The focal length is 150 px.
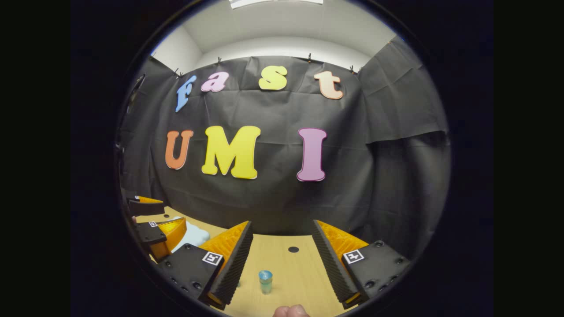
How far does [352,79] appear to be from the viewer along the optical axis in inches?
31.10

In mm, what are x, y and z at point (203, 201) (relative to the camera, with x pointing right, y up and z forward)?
(-475, -211, 800)

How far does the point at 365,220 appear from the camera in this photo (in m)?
0.81

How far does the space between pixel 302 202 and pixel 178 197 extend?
0.85m

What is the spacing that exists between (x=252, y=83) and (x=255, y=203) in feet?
2.77

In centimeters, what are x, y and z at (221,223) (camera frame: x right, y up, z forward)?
(-37.0, -37.3, 81.3)

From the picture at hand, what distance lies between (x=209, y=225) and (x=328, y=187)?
0.78 meters

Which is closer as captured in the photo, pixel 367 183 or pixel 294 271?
pixel 294 271

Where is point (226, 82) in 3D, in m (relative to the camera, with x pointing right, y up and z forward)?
(-0.361, 0.686, 0.753)

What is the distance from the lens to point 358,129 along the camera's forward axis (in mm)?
802

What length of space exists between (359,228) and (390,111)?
0.90 meters

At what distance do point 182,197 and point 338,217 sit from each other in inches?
40.87

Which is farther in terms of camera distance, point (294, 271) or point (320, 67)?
point (320, 67)

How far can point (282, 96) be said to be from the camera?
0.76m

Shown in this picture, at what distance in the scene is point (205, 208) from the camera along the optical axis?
0.81 metres

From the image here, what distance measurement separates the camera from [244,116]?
76.6 centimetres

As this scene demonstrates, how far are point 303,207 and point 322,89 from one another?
858 millimetres

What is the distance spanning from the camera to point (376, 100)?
0.70 m

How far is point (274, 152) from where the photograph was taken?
768 mm

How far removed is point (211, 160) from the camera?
0.77 m
